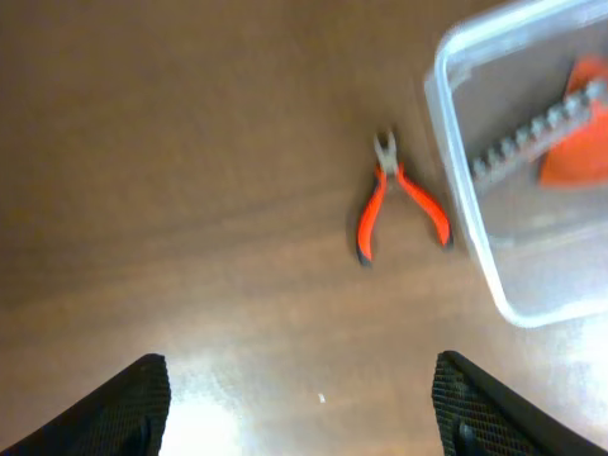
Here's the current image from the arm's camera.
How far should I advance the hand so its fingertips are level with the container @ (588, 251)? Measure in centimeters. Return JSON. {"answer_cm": 23}
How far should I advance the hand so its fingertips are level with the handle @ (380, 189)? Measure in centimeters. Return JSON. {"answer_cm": 25}
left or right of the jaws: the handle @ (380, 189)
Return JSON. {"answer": "right"}
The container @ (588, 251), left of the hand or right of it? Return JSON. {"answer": "right"}
